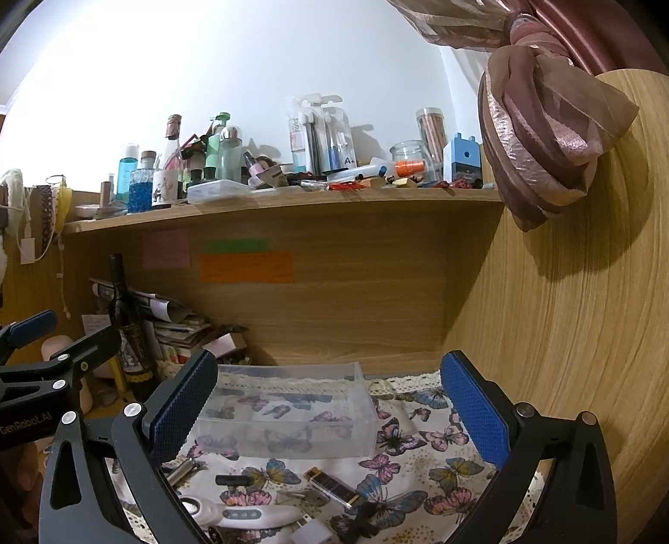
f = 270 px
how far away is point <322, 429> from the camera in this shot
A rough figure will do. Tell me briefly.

Point <322, 429> lies at roughly 283 mm from the camera.

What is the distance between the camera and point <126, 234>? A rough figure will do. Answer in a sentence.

The estimated depth of point <126, 234> from the camera is 518 mm.

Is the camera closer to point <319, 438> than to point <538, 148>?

no

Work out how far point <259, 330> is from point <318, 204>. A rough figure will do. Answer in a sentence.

Taking depth into account, point <259, 330> and point <318, 204> are 350 mm apart.

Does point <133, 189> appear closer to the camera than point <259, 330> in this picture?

yes

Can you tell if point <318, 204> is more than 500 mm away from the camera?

no

